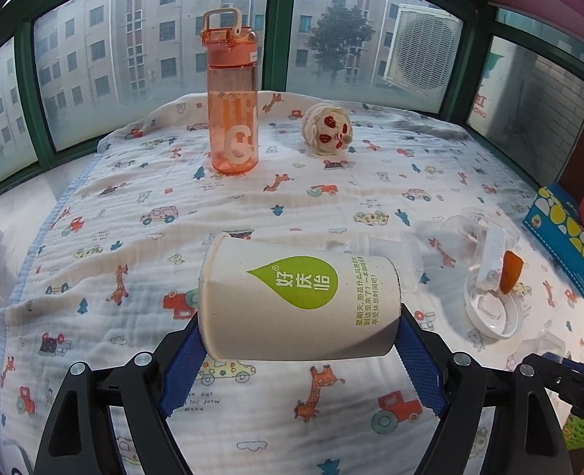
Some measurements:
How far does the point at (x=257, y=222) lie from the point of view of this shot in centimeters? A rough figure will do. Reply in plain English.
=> The point at (x=257, y=222) is at a depth of 30 cm.
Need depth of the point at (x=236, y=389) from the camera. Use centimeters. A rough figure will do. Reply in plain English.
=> Looking through the camera, the point at (x=236, y=389) is about 17 cm away.
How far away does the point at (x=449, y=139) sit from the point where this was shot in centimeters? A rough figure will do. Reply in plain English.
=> Measured from the camera, the point at (x=449, y=139) is 58 cm away.
